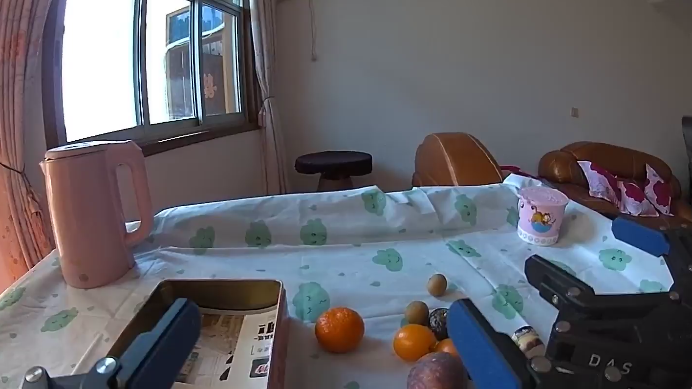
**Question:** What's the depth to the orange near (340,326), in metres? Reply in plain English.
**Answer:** In this image, the depth of the orange near (340,326) is roughly 0.259 metres.

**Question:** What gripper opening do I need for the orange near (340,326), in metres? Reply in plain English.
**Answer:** The physical width of the orange near (340,326) comes out to 0.046 metres.

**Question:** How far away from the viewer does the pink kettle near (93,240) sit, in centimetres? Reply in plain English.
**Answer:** The estimated depth of the pink kettle near (93,240) from the camera is 35.2 centimetres.

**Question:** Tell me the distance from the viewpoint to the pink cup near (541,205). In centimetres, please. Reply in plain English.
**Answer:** Relative to the camera, the pink cup near (541,205) sits at a depth of 40.2 centimetres.

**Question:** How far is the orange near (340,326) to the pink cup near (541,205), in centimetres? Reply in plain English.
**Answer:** The straight-line distance between the orange near (340,326) and the pink cup near (541,205) is 39.6 centimetres.

